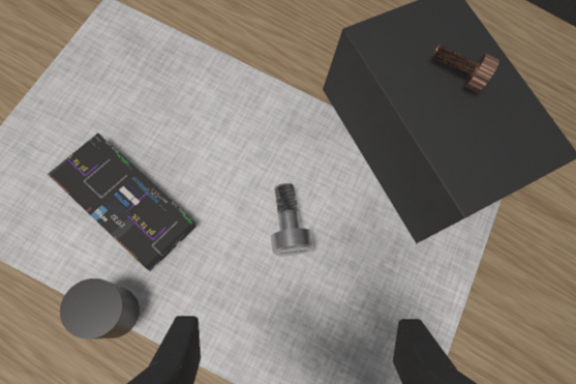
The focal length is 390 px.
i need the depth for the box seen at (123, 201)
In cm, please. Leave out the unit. 35.1
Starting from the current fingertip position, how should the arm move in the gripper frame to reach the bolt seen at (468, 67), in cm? right 15.0, then up 10.4, then forward 22.2
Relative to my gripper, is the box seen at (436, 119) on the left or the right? right
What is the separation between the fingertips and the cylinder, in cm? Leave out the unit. 20.4
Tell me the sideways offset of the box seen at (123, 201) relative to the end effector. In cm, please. left 14.5
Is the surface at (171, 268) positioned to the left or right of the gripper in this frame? left
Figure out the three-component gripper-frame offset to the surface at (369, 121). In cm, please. right 8.0, then up 5.8, then forward 25.5
